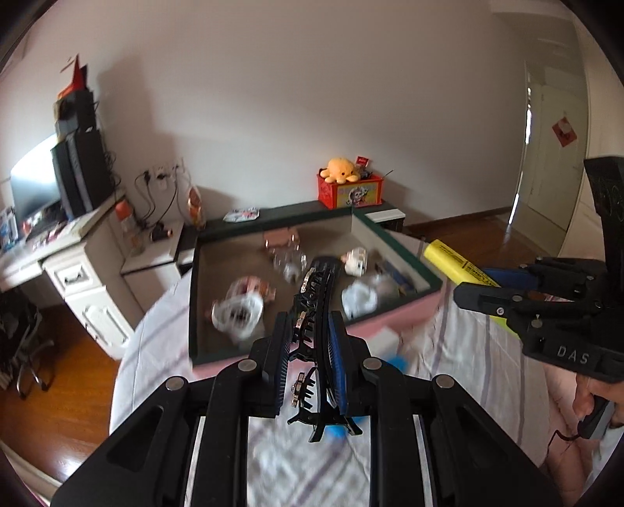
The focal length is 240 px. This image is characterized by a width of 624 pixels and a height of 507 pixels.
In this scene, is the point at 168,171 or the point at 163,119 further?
the point at 168,171

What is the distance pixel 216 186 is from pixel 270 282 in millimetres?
1030

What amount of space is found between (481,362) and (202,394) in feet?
0.921

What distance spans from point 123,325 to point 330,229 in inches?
40.12

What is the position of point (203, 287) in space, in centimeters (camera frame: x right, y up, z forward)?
(-14.1, -4.2, 30.9)

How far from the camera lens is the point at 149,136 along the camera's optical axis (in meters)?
0.907

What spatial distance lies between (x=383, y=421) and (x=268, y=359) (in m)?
0.045

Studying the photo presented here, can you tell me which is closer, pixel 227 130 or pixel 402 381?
pixel 402 381

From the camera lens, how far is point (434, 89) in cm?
121.6

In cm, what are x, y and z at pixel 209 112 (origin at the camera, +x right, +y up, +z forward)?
(-48.1, 71.6, 96.2)

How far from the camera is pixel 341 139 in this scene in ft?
4.124

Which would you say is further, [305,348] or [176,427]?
[305,348]

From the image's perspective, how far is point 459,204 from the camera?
1864 mm

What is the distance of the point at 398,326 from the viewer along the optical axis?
24.6cm

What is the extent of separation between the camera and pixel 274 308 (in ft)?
0.968

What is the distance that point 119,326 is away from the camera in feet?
2.677

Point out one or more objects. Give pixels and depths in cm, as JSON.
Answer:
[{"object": "highlighter", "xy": [454, 263], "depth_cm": 14.2}, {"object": "shallow open box", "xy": [394, 242], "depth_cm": 32.1}, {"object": "black toothed hair clip", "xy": [316, 312], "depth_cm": 11.7}]

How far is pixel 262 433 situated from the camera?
0.556ft
